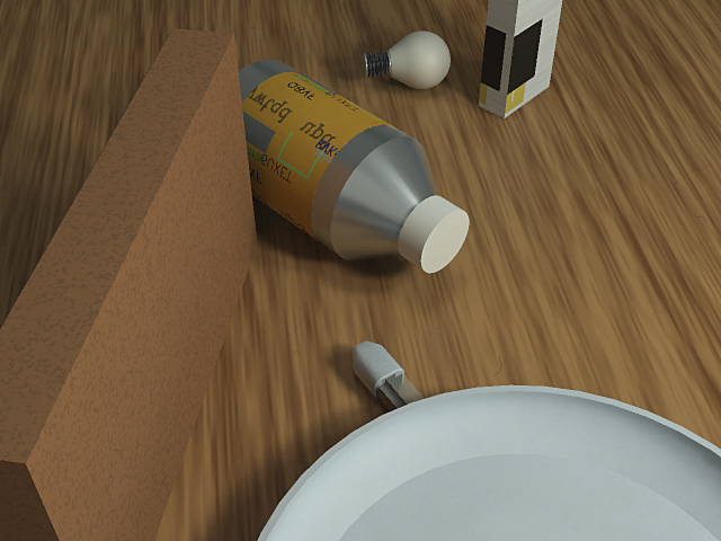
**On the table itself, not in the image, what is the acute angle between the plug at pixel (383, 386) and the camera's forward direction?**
33°

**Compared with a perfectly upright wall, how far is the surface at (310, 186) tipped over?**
28°

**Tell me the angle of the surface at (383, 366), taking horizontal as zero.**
0°

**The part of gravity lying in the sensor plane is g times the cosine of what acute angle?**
44°

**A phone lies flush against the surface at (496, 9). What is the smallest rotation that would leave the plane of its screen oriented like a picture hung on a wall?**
0°

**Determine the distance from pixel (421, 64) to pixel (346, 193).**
14.6 cm

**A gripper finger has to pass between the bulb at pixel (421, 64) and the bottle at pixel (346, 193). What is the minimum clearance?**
5.5 cm

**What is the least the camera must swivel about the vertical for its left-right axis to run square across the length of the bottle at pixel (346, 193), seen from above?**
44°

